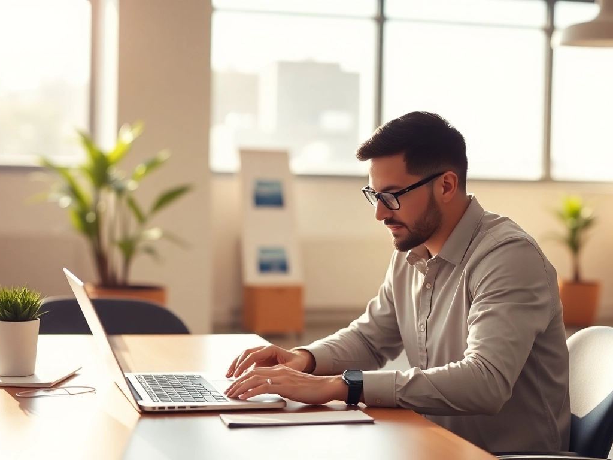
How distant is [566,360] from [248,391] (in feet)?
2.36

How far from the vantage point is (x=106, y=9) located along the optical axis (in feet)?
21.5

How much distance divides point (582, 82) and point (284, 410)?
292 inches

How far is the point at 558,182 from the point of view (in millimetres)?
8190

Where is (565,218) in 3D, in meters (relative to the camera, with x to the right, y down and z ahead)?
(2.24, -0.10, 7.58)

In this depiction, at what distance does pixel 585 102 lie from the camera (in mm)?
8304

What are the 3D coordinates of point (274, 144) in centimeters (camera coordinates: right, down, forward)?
(-27, -73, 748)

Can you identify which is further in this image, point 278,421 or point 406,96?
point 406,96

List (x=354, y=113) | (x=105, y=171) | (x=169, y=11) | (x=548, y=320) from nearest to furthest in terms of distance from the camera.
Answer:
1. (x=548, y=320)
2. (x=105, y=171)
3. (x=169, y=11)
4. (x=354, y=113)

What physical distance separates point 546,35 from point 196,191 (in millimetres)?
3829

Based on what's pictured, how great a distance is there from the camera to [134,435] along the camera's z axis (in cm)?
140

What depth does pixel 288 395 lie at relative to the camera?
1599 millimetres

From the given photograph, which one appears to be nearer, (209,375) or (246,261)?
(209,375)

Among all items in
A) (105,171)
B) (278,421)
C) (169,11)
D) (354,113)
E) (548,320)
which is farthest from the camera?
(354,113)

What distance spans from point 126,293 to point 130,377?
3.41m

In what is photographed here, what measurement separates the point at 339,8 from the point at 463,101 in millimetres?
1436

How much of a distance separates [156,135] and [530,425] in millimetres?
4726

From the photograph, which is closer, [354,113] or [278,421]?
[278,421]

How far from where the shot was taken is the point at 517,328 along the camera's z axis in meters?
1.73

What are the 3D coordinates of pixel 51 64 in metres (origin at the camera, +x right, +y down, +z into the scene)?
(-2.01, -1.30, 6.94)

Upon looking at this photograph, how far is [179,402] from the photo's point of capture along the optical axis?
157 cm

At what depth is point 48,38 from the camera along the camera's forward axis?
692cm

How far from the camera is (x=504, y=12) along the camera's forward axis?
8.02 m
